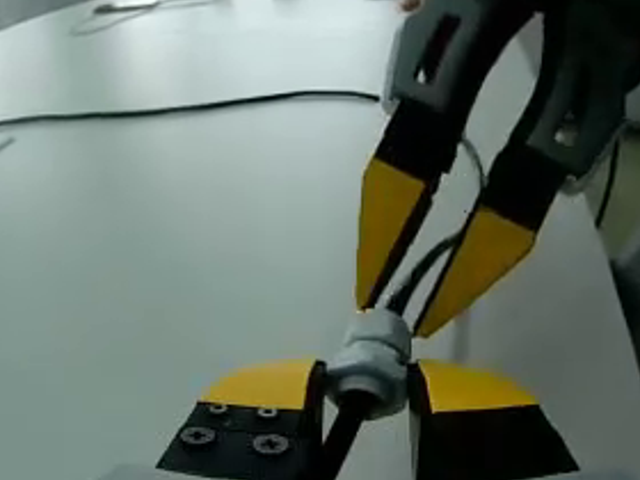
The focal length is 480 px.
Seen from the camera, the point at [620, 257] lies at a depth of 29.7 centimetres.
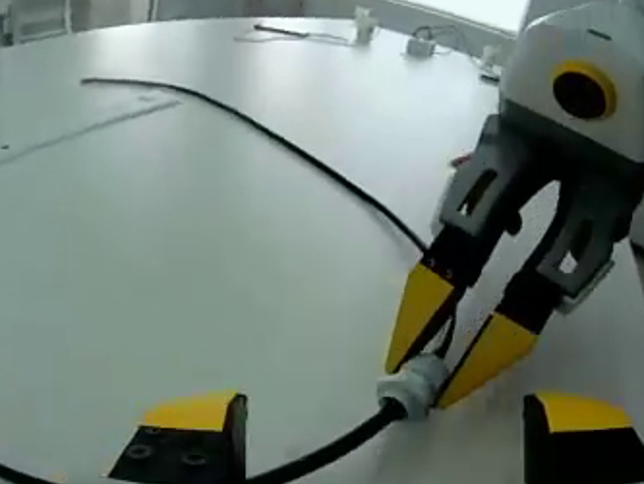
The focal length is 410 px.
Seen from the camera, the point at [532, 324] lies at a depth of 14.6 centimetres.
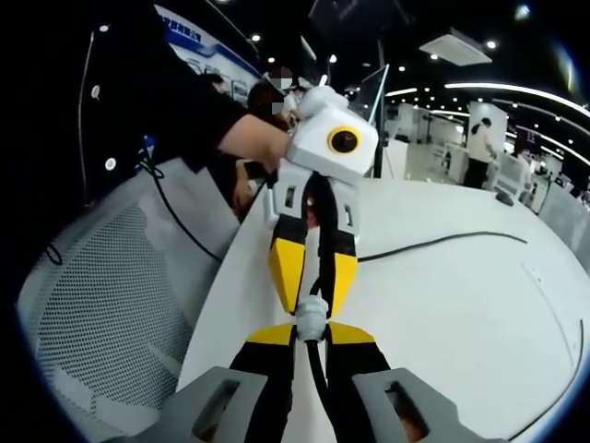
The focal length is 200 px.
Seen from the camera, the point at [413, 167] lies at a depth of 355.1 centimetres.
